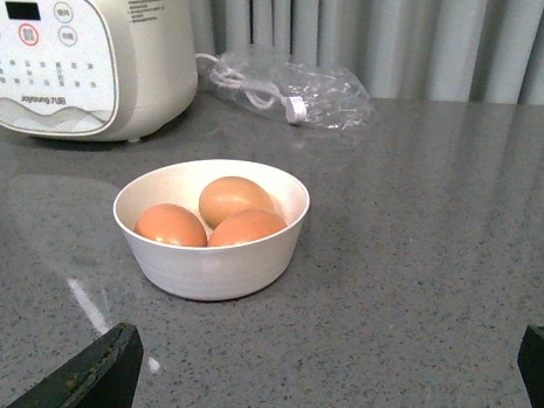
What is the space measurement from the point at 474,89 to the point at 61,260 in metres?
0.630

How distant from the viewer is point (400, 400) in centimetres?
20.8

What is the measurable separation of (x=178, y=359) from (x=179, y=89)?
354mm

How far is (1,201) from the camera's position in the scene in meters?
0.385

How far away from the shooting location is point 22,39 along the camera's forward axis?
1.390 ft

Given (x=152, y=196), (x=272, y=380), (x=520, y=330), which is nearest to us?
(x=272, y=380)

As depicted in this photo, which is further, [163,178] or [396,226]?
[396,226]

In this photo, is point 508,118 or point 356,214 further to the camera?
point 508,118

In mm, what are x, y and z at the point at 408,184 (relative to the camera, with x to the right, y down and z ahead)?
(125, -18, 423)

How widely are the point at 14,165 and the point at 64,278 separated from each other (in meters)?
0.213

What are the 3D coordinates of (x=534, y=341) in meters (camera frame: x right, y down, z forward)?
(0.055, 0.029, 0.093)

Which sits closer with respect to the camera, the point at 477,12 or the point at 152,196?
the point at 152,196

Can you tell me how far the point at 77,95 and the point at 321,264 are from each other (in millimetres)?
287

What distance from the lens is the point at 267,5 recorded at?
652 mm

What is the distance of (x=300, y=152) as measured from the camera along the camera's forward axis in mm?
490

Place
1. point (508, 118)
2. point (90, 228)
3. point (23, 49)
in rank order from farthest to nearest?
point (508, 118)
point (23, 49)
point (90, 228)

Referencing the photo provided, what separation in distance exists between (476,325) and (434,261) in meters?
0.065

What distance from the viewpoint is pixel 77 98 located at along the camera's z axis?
442mm

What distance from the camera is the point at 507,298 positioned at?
27.6 cm

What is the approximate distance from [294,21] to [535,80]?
0.357 meters

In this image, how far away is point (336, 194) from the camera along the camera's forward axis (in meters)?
0.401

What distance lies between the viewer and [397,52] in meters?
0.670

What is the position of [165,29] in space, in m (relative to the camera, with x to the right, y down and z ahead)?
(-0.104, -0.171, 0.470)
